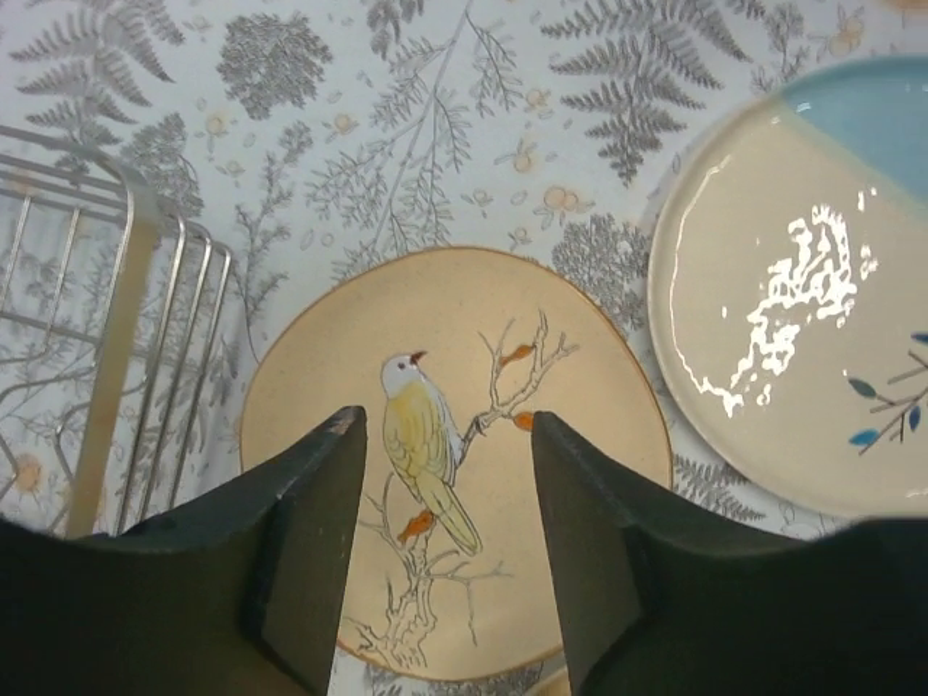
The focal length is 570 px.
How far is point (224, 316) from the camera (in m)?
0.306
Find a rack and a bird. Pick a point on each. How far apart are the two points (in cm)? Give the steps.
Rack: pixel (113, 286), depth ≈ 18.9 cm
Bird: pixel (424, 442), depth ≈ 29.2 cm
Difference in the image plane ≈ 12.0 cm
Depth difference = 29.2 - 18.9 = 10.3 cm
Straight-line distance = √(difference in the image plane² + depth difference²) = √(12.0² + 10.3²) = 15.8 cm
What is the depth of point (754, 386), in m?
0.269
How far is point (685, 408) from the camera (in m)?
0.273
